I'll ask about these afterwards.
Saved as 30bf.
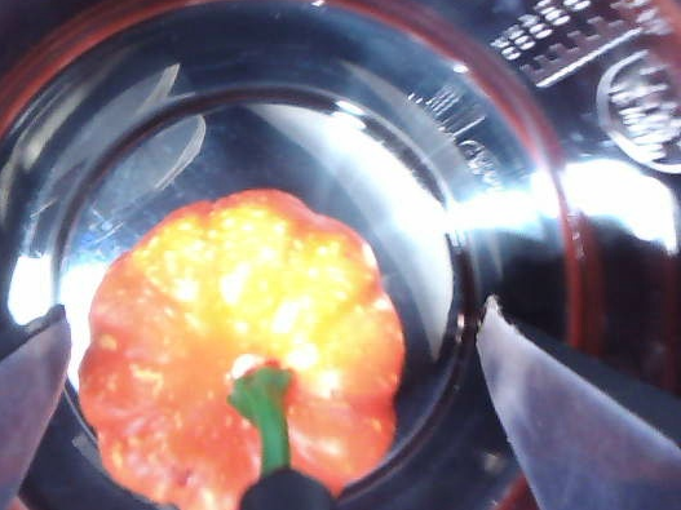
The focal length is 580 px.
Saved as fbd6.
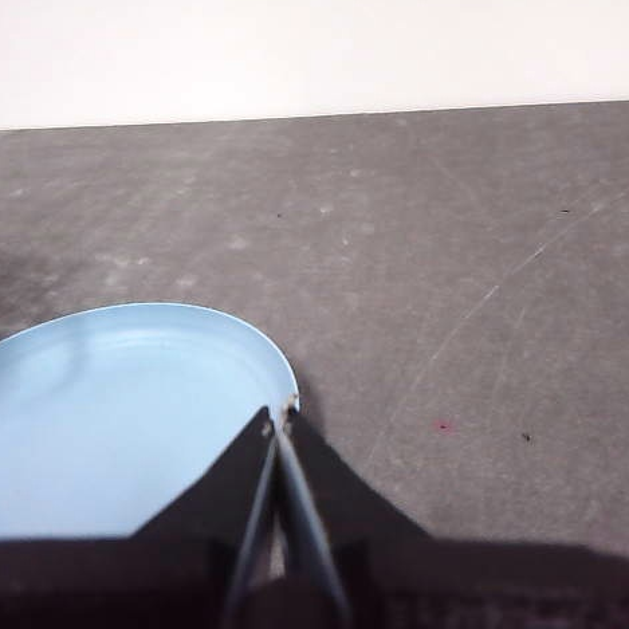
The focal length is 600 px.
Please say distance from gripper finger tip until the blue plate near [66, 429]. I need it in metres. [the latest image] 0.214 meters.
